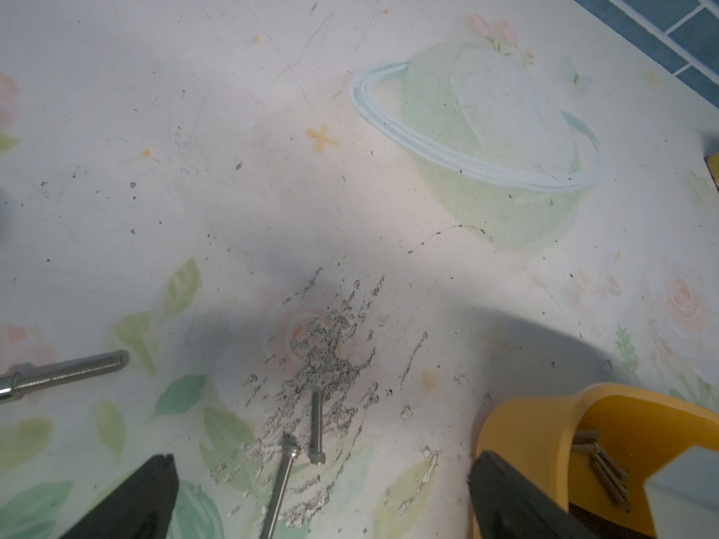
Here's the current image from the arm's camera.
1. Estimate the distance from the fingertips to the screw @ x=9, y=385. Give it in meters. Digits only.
0.15
